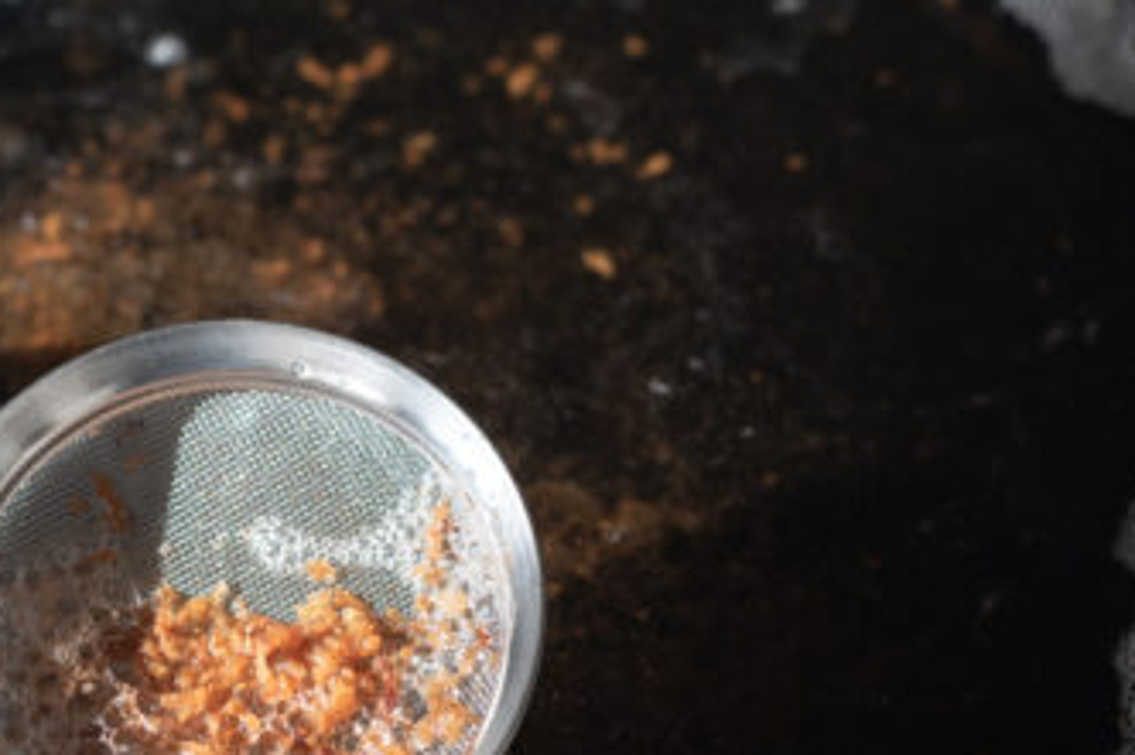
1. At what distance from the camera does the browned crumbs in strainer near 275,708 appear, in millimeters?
401 mm
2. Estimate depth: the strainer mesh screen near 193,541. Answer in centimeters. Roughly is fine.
42 cm
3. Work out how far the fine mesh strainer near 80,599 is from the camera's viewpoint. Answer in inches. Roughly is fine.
16 in
